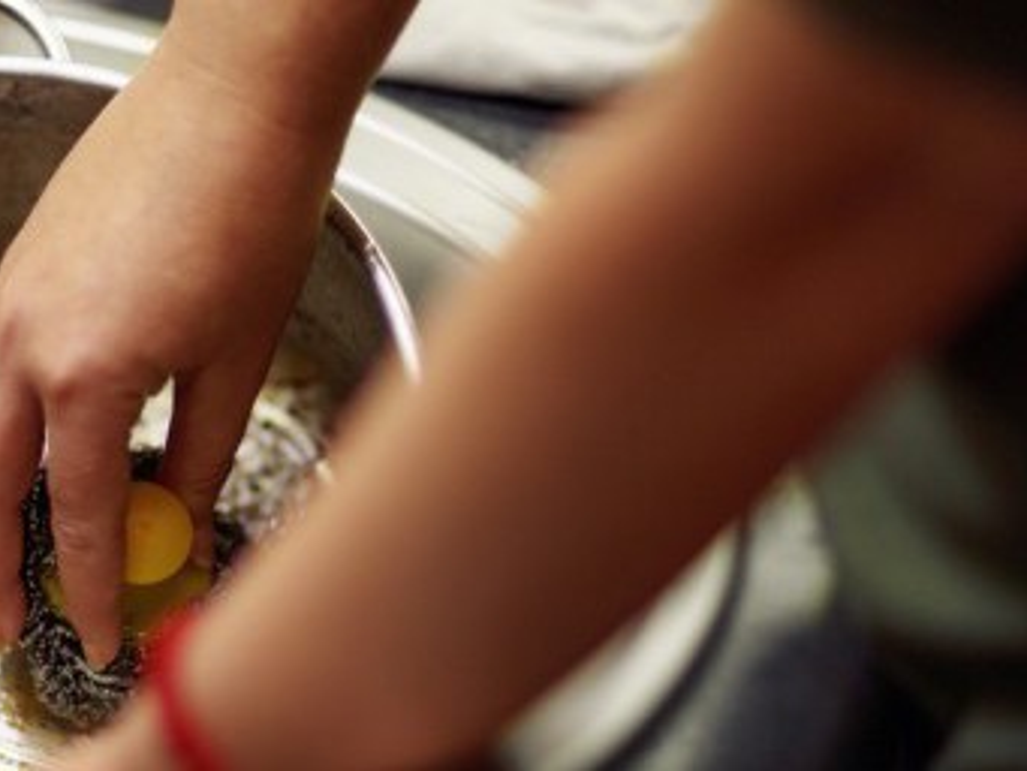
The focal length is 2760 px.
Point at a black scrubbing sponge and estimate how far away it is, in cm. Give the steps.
Pixel: (55, 630)
Edge pixels: (52, 715), (137, 450)
Size in the image = sqrt((137 - 52)^2 + (715 - 450)^2) = 278 px
Real size: about 7.5 cm
Depth = focal length * real size / size in the image = 2760 * 7.5 / 278 = 74.5 cm
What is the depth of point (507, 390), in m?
0.438
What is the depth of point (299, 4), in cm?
61.4
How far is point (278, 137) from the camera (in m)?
0.622
